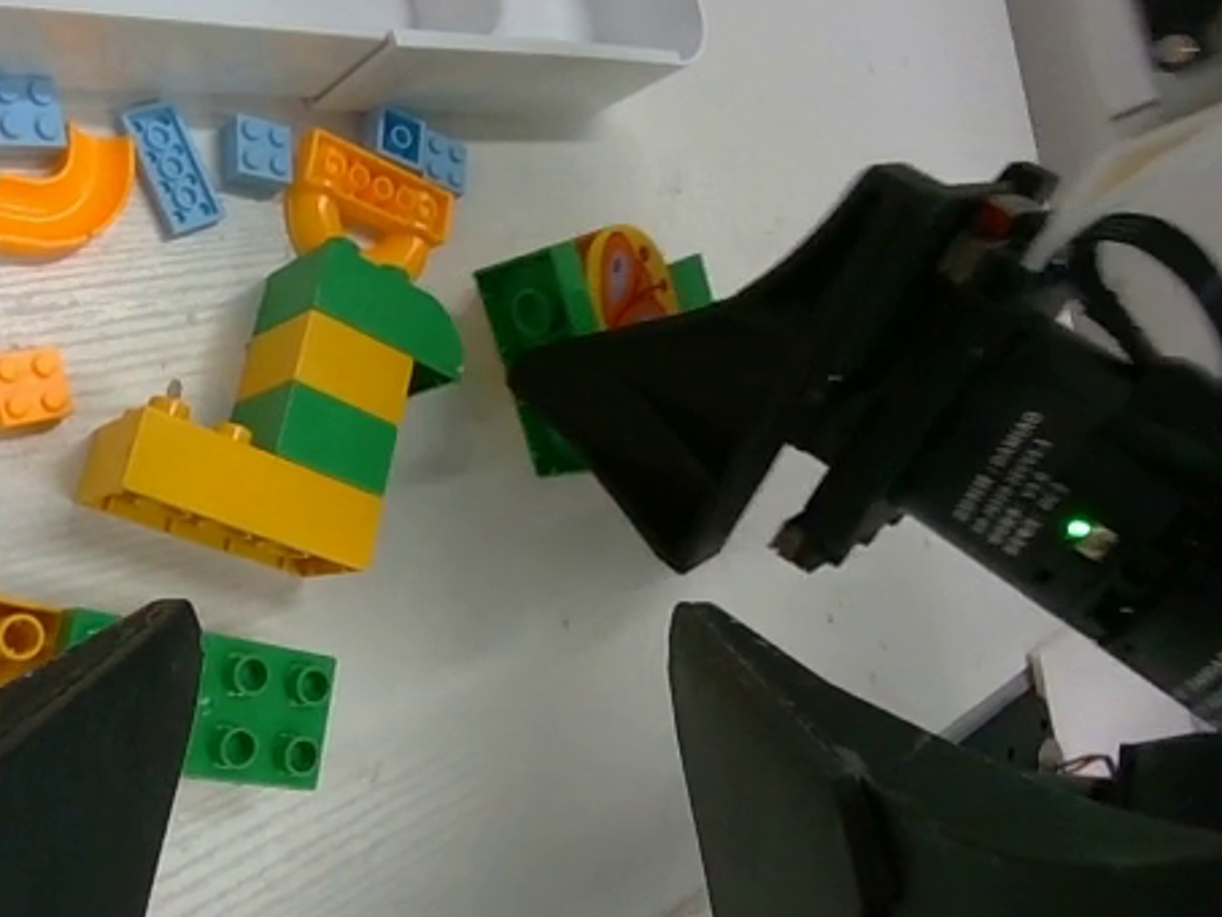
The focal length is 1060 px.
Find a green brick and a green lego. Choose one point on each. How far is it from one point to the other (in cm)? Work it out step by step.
Green brick: pixel (295, 419), depth ≈ 24.8 cm
Green lego: pixel (330, 279), depth ≈ 25.8 cm
Difference across the image ≈ 3.6 cm
Depth difference = 25.8 - 24.8 = 1.0 cm
Straight-line distance = √(difference across the image² + depth difference²) = √(3.6² + 1.0²) = 3.7 cm
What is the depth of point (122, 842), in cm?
12.0
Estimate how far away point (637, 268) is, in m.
0.300
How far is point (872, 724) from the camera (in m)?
0.099
